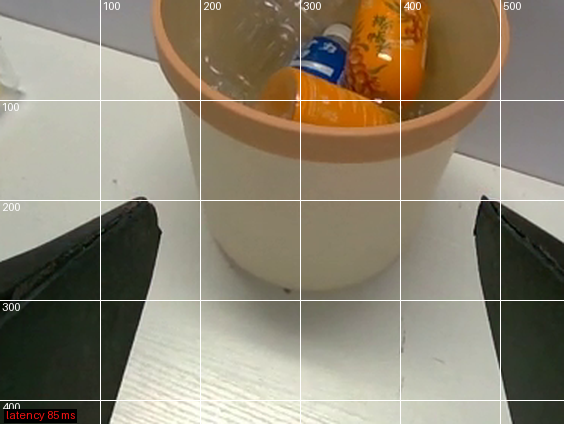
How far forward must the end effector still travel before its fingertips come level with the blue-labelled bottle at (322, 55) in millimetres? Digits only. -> 287
